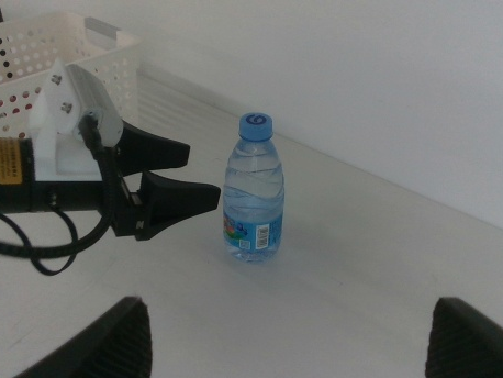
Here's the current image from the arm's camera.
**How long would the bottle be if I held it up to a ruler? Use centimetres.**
Estimated 15.7 centimeters.

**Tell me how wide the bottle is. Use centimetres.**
It's about 6.0 centimeters across.

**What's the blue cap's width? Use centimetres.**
Best guess: 3.0 centimeters.

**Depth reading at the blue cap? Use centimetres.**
Looks like 47.1 centimeters.

